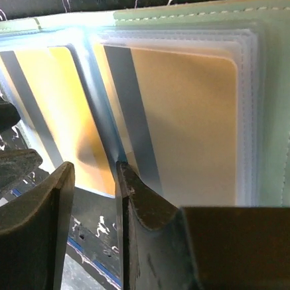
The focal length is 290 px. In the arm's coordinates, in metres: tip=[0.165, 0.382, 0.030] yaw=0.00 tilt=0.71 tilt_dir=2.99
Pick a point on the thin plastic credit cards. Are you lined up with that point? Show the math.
Thin plastic credit cards: at (184, 124)
Going straight down, the gripper lands at: (102, 159)
Error right in the image ≈ 0.039 m
Error up in the image ≈ 0.047 m
Image right, in the arm's axes = (cos(yaw), sin(yaw)) = (cos(0.00), sin(0.00)) = (1.000, 0.000)
Image up, in the arm's axes = (-sin(yaw), cos(yaw)) = (0.000, 1.000)
Move = error right · image right + error up · image up = 0.039 · (1.000, 0.000) + 0.047 · (0.000, 1.000) = (0.039, 0.047) m
New position = tip + move = (0.165, 0.382) + (0.039, 0.047) = (0.204, 0.429) m
Length of the move = √(0.039² + 0.047²) = 0.061 m
Lined up (within 0.02 m)? 0.061 ≥ 0.02, so no
